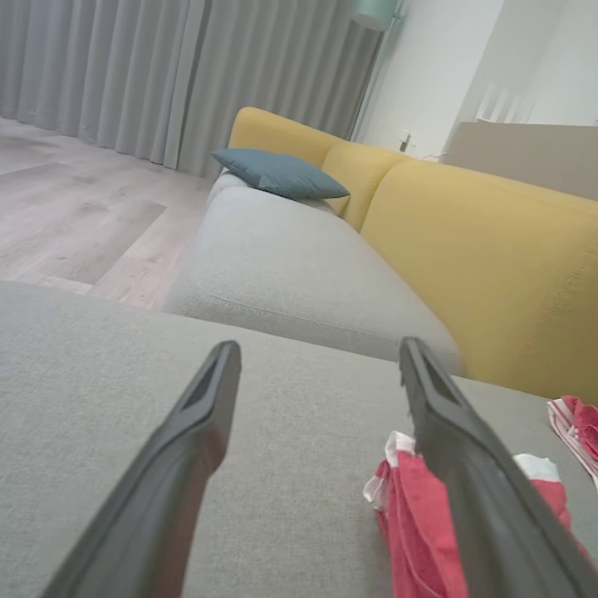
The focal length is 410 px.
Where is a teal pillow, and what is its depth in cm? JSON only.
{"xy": [274, 173], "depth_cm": 168.0}
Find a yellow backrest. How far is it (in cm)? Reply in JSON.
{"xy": [551, 276], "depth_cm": 70.7}
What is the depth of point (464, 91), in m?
1.80
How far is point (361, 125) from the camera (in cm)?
334.9
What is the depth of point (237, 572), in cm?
22.4
